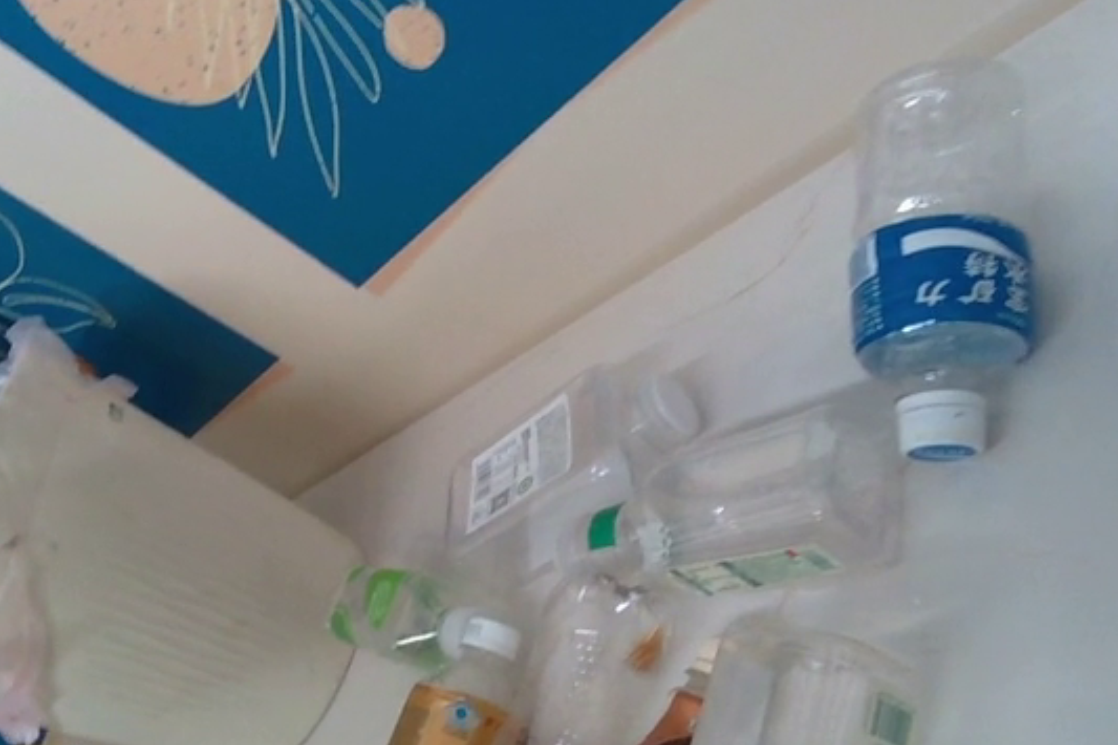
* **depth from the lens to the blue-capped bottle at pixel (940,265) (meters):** 0.309
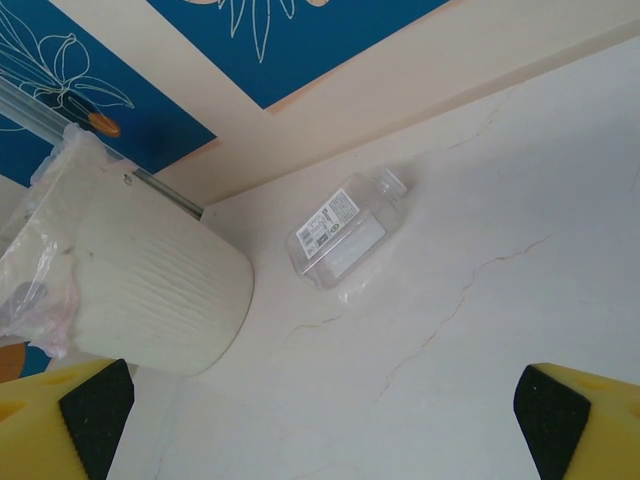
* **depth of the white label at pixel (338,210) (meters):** 0.478
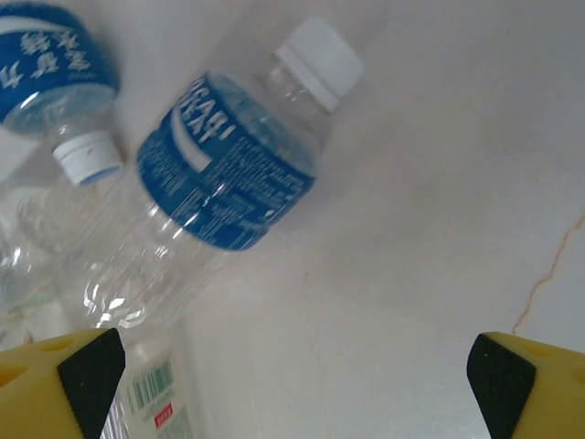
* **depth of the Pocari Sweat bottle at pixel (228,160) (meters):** 0.123
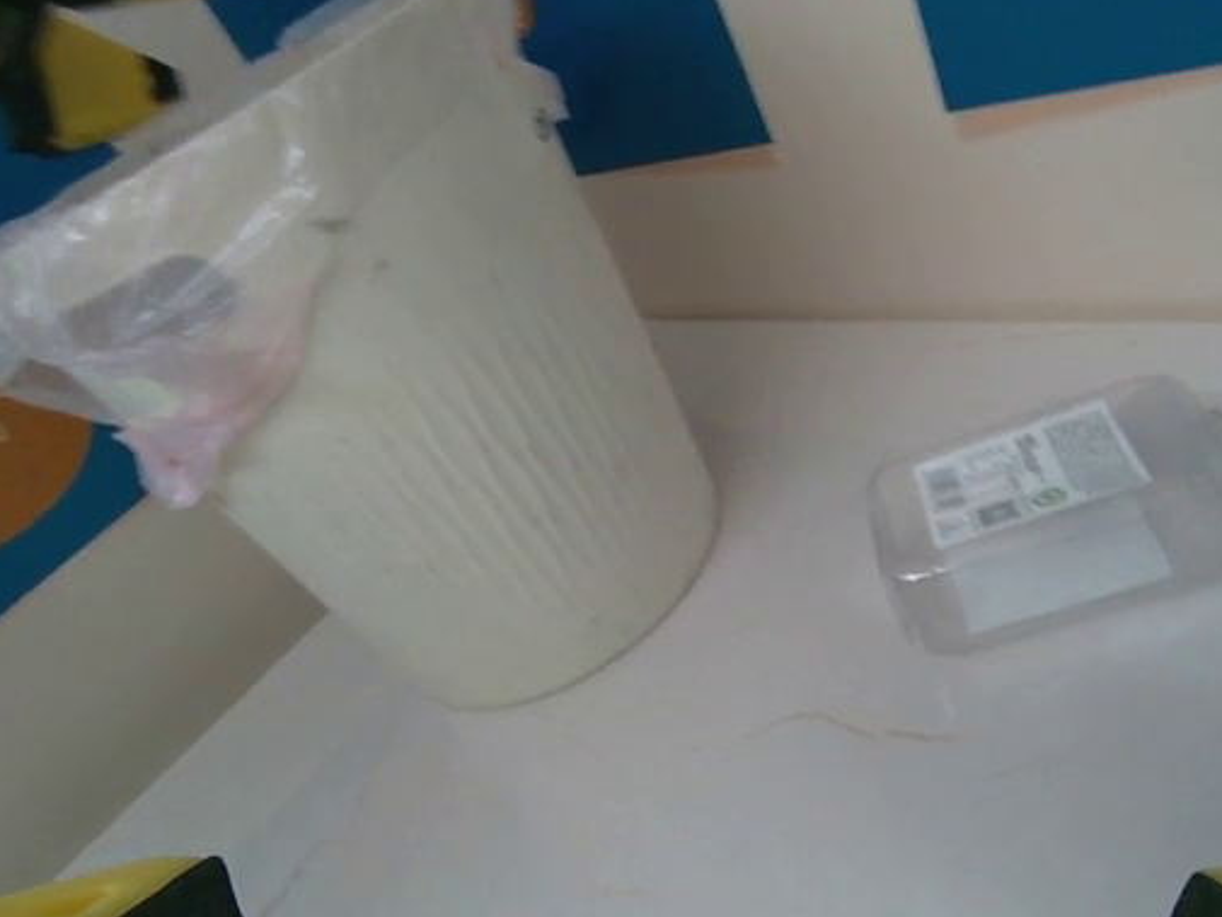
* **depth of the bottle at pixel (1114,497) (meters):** 0.361
